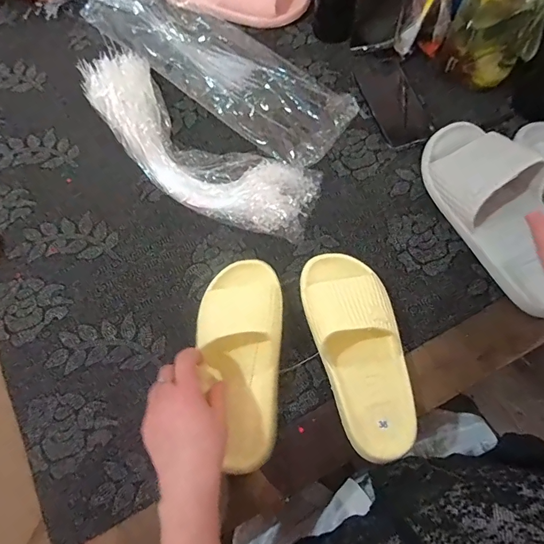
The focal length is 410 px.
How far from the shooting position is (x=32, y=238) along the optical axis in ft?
1.881

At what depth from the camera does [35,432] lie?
47.9cm

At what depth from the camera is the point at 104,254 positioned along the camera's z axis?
1.833 feet

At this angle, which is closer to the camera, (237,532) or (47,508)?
(47,508)

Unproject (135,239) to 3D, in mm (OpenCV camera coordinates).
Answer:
(-188, -45, 568)

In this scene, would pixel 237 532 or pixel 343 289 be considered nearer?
pixel 343 289

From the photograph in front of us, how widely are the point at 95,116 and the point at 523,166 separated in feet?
1.980

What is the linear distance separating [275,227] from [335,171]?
140 millimetres

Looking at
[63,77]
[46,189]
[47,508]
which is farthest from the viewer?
[63,77]

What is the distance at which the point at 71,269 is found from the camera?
55.4 cm

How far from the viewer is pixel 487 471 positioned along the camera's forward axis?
0.339 metres

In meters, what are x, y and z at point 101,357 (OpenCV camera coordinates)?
(-0.210, 0.105, 0.510)

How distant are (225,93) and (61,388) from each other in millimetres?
483

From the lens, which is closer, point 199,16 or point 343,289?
point 343,289

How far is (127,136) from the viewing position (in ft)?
1.939

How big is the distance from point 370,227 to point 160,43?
1.513ft

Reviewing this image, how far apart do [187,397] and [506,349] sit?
369 millimetres

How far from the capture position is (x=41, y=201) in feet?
1.957

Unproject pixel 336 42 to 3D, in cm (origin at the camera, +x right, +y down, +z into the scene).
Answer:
(10.8, -38.7, 69.5)

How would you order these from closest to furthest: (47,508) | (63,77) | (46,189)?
1. (47,508)
2. (46,189)
3. (63,77)

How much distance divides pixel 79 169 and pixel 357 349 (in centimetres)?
47.4

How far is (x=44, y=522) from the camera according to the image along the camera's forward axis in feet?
1.457

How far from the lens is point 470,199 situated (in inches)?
20.35
